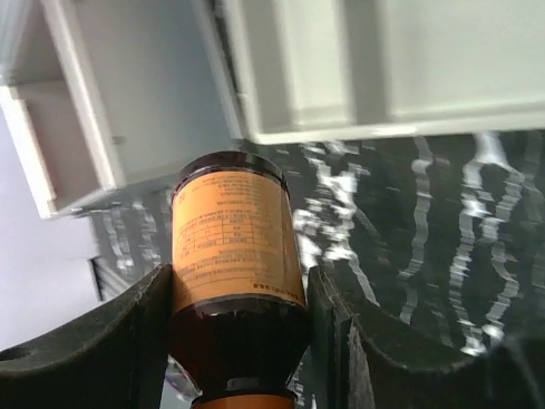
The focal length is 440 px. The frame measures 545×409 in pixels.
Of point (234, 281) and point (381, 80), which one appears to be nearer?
point (234, 281)

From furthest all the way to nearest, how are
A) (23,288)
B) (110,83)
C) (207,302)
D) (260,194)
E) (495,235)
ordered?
(23,288) > (110,83) > (495,235) > (260,194) > (207,302)

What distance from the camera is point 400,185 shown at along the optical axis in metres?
0.255

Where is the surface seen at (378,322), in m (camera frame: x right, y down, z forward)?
(0.022, 0.025, 0.090)

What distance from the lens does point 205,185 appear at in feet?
0.484

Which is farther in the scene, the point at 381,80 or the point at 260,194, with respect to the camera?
the point at 381,80

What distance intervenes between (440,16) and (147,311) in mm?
192

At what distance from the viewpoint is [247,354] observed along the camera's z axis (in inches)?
4.61

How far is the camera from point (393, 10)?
227mm

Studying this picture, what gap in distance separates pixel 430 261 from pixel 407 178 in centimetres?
5.0

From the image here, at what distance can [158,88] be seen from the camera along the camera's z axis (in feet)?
1.031

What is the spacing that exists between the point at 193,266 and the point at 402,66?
0.540 ft

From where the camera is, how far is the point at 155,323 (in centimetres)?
10.8

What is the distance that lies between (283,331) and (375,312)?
0.034 meters

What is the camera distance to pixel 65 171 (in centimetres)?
49.3

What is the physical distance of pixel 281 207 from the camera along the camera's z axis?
0.496 feet

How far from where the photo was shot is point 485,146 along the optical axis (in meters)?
0.211

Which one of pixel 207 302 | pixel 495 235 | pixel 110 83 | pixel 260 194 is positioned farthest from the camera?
pixel 110 83

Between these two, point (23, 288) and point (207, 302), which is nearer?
point (207, 302)

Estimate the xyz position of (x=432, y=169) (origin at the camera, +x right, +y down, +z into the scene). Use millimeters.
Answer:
(86, -18, 236)

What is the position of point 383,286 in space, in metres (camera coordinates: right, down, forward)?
(0.073, 0.054, 0.285)

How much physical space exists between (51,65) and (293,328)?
441 mm

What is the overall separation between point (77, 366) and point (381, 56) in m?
0.217
